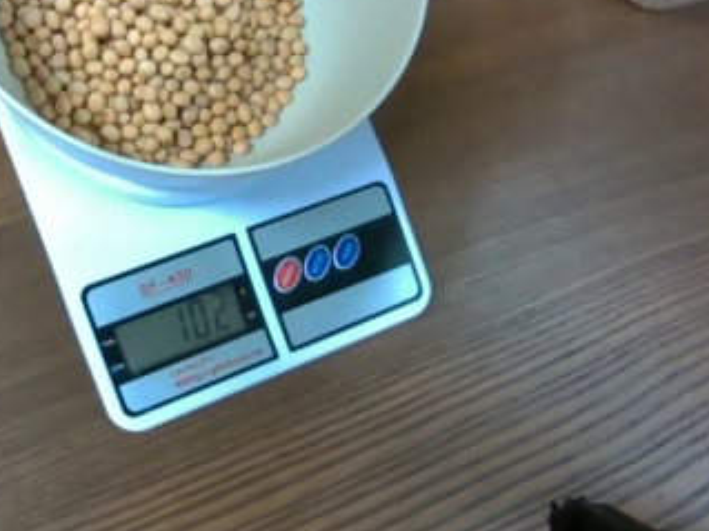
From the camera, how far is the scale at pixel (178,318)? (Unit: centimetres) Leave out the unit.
28.5
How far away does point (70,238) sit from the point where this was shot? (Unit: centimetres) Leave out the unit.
27.0
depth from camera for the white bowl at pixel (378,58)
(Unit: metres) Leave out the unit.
0.259
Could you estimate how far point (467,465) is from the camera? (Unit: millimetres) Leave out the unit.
339
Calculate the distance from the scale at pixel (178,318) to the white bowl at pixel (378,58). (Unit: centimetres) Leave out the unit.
12.5
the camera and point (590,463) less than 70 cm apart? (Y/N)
Y
